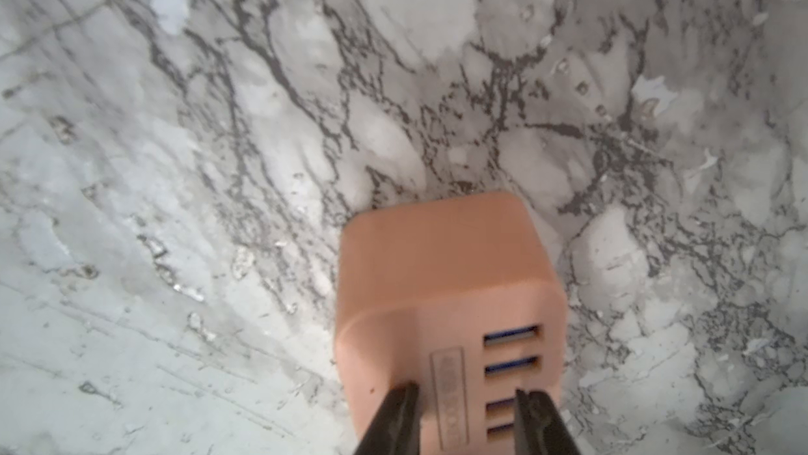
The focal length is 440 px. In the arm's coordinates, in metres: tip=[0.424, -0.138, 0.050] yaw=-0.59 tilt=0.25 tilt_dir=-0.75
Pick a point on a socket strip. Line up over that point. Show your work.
Socket strip: at (442, 264)
Spot straight below the gripper: (460, 395)
Offset right in the picture ≈ -0.002 m
Offset up in the picture ≈ 0.028 m
Picture right, in the arm's axes = (cos(yaw), sin(yaw)) = (cos(-0.59), sin(-0.59)) = (0.831, -0.556)
Picture up, in the arm's axes = (-sin(yaw), cos(yaw)) = (0.556, 0.831)
Move = offset right * picture right + offset up * picture up = -0.002 * (0.831, -0.556) + 0.028 * (0.556, 0.831) = (0.014, 0.024) m
New position = tip + move = (0.424, -0.138) + (0.014, 0.024) = (0.438, -0.114) m
Distance to move = sqrt(0.014^2 + 0.024^2) = 0.028 m
Lined up before the move (within 0.02 m)? 0.028 >= 0.02, so no
